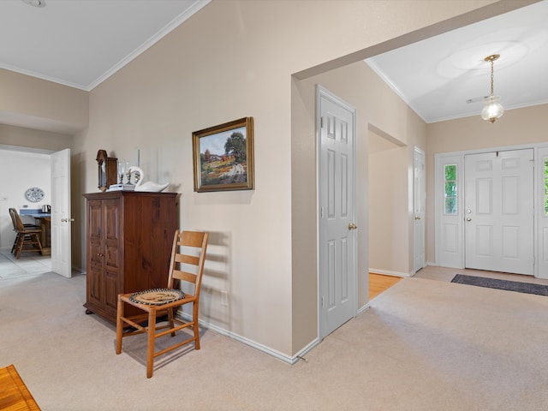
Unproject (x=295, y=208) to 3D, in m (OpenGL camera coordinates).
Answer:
(0.16, -0.02, -2.14)

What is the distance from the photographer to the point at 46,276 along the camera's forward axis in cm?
463

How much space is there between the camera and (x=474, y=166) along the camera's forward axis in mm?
5328

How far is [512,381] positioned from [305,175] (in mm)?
1961

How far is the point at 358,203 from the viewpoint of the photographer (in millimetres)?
3086

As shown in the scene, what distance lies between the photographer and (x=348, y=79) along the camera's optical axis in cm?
294

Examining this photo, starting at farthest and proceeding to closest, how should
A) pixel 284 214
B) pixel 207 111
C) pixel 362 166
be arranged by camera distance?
pixel 362 166 → pixel 207 111 → pixel 284 214

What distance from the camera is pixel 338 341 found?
2461mm

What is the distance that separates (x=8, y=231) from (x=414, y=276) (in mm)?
9933

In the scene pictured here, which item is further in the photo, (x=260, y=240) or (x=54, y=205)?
(x=54, y=205)

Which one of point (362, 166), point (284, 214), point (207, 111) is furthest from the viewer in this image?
point (362, 166)

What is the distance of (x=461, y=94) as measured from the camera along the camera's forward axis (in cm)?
445

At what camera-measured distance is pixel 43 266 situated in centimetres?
545

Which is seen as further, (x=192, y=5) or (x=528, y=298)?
(x=528, y=298)

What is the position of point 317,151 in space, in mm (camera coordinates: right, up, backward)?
(355, 440, -2375)

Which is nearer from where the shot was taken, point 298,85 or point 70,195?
point 298,85

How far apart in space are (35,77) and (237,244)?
4.07 m

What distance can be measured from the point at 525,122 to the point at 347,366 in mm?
5279

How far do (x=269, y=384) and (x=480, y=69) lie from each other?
14.0ft

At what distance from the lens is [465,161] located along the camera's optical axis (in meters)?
5.40

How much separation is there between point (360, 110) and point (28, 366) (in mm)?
3651

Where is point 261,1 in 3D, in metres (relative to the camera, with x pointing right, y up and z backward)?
(-0.10, 1.60, -2.26)

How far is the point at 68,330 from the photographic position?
2.65 m
